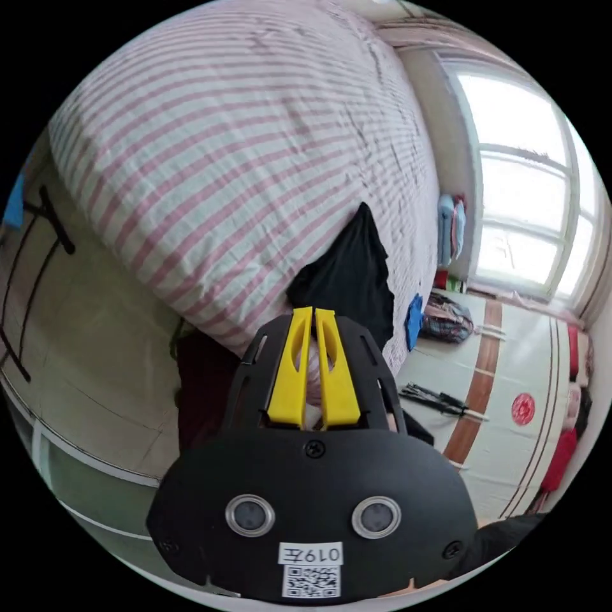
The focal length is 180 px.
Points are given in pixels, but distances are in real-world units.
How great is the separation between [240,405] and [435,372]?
72.54 inches

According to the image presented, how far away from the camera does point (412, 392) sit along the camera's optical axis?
4.368 ft

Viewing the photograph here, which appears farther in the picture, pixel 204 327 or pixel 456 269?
pixel 456 269

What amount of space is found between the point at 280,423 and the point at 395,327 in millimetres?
801

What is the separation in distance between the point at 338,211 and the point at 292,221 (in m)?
0.13

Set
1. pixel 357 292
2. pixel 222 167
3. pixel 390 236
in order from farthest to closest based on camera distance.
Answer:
pixel 390 236 → pixel 357 292 → pixel 222 167

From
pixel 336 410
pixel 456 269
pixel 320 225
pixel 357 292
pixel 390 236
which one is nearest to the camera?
pixel 336 410

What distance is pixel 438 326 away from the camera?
143.6cm

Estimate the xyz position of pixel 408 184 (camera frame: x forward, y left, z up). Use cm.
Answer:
(57.3, -41.6, 52.4)

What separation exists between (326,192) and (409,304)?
30.93 inches

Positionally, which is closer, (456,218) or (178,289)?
(178,289)

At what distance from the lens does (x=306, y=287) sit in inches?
11.48

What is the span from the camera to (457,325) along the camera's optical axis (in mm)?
1348

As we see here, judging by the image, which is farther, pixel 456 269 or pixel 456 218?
pixel 456 269

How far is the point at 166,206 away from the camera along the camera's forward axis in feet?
0.44

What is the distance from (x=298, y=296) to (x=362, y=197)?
306mm

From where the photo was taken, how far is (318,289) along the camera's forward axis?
0.31m

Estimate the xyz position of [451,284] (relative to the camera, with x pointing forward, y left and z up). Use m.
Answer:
(1.808, -1.772, 0.314)

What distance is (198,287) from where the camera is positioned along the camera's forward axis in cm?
19.4

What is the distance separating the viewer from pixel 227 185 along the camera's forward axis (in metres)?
0.17

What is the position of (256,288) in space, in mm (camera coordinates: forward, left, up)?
(248, 75, 31)

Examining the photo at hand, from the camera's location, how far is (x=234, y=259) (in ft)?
0.70

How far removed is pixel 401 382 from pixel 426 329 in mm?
562
